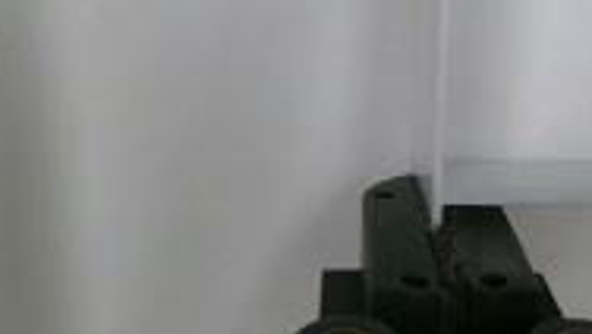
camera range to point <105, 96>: 18cm
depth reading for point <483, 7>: 16cm
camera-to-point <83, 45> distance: 18cm
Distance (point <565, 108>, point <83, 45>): 12cm
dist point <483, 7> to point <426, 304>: 10cm
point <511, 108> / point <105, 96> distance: 10cm
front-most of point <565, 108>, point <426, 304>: point <426, 304>
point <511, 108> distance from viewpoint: 17cm
